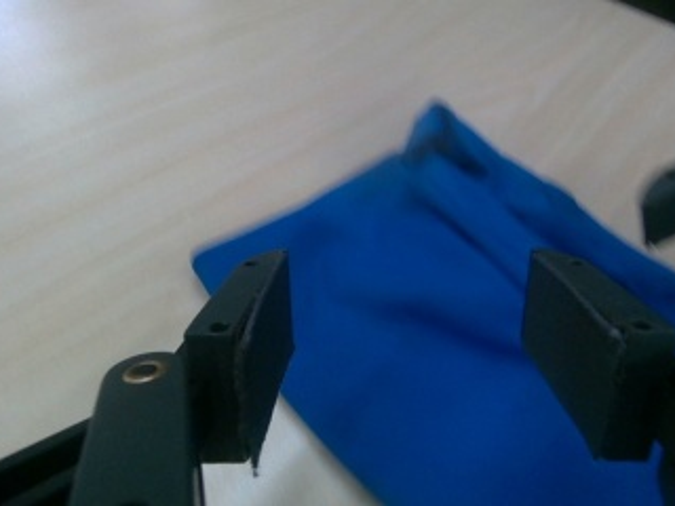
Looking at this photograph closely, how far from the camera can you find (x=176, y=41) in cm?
29.1

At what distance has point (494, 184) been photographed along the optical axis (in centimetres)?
21.5

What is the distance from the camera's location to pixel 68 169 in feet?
0.707

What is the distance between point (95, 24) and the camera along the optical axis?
296 millimetres

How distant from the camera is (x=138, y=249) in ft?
0.625

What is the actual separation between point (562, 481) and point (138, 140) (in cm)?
23.0

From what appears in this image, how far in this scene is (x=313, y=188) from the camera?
21.9 centimetres

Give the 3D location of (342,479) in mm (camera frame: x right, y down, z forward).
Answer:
(2, 71, 142)

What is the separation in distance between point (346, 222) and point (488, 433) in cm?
10.1

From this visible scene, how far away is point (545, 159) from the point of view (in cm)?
24.6

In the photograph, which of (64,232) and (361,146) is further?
(361,146)

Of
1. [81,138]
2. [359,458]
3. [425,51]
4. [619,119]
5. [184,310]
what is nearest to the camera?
[359,458]

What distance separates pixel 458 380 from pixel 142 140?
0.610ft

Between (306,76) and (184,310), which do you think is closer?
(184,310)

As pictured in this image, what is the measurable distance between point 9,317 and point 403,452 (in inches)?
5.72

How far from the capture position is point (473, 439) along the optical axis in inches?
5.82

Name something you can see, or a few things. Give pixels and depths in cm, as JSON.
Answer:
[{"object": "cloth", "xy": [446, 412], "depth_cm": 15.3}]

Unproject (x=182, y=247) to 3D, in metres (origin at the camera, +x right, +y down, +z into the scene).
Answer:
(-0.063, -0.002, 0.193)
